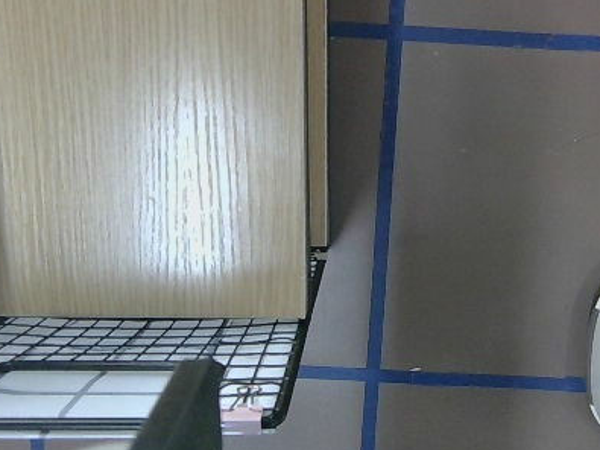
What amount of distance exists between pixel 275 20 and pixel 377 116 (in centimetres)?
11.6

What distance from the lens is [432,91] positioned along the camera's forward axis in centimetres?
46.3

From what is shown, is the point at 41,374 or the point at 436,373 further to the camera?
the point at 436,373

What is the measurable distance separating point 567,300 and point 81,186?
321mm

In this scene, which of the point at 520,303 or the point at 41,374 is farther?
the point at 520,303

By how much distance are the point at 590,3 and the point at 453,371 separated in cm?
26.6

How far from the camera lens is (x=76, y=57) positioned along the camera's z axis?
38.4 cm

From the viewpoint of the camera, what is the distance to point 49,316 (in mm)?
416

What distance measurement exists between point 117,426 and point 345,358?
201 millimetres

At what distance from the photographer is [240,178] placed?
391 millimetres

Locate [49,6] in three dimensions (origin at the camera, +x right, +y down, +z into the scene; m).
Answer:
(-0.131, -0.114, 0.381)

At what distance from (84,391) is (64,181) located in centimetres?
11.4

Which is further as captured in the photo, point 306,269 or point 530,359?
point 530,359

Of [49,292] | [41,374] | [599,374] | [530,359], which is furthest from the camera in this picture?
[530,359]

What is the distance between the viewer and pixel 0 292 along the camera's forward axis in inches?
16.21

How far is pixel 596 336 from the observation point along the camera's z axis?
0.46 metres

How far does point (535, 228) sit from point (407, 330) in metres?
0.11

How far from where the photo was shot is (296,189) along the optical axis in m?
0.39

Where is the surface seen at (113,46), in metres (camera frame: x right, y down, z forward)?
(-0.098, -0.094, 0.381)

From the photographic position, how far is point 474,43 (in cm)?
45.6

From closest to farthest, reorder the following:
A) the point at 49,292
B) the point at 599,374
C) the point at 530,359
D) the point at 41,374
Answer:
the point at 41,374, the point at 49,292, the point at 599,374, the point at 530,359

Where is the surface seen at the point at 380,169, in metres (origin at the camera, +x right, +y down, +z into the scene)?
(0.054, -0.038, 0.473)

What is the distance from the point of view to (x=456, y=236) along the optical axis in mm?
475
